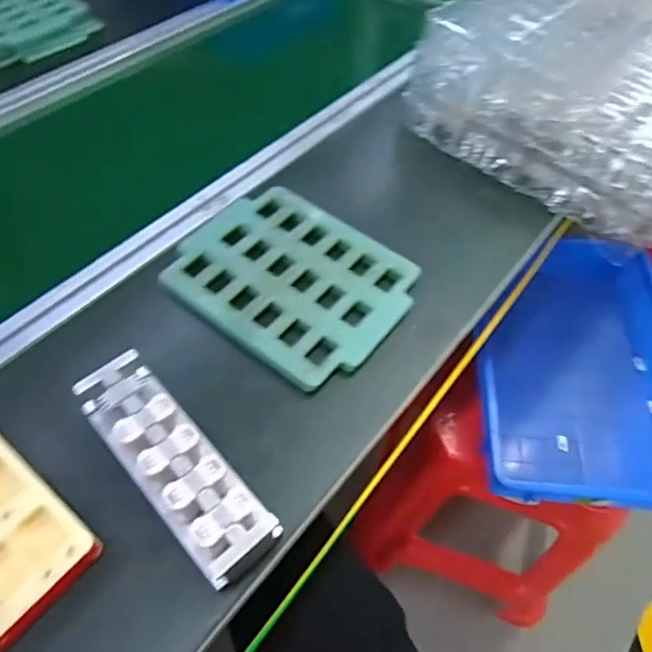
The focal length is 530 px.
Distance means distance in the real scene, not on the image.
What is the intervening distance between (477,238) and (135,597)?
22.15 inches

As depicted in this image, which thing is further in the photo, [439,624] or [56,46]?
[439,624]

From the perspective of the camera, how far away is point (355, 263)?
1.806 ft

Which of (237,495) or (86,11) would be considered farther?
(86,11)

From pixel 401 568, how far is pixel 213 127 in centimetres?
94.0

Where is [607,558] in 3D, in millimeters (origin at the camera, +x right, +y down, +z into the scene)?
(559, 461, 1043)

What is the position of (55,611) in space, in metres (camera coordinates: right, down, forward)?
(-0.187, 0.197, 0.363)

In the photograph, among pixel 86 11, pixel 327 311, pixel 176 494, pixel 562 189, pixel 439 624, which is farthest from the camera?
pixel 439 624

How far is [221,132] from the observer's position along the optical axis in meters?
1.117

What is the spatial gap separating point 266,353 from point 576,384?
553 millimetres

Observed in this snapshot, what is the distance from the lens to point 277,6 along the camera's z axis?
1041 mm

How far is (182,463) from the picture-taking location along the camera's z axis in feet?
1.261

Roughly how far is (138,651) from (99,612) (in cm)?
3.9

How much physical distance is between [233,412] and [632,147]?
1.599ft

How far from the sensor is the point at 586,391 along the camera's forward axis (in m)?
0.801

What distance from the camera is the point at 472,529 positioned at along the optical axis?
3.406 ft

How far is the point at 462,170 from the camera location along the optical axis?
68.5cm

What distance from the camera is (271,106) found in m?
1.177

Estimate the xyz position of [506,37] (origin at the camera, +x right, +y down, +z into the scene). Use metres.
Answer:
(0.220, -0.352, 0.641)

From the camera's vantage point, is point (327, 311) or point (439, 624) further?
point (439, 624)

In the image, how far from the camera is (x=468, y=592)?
94.0 cm

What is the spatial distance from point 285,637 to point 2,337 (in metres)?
0.367

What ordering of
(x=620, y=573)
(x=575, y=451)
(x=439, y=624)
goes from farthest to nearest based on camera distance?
1. (x=620, y=573)
2. (x=439, y=624)
3. (x=575, y=451)
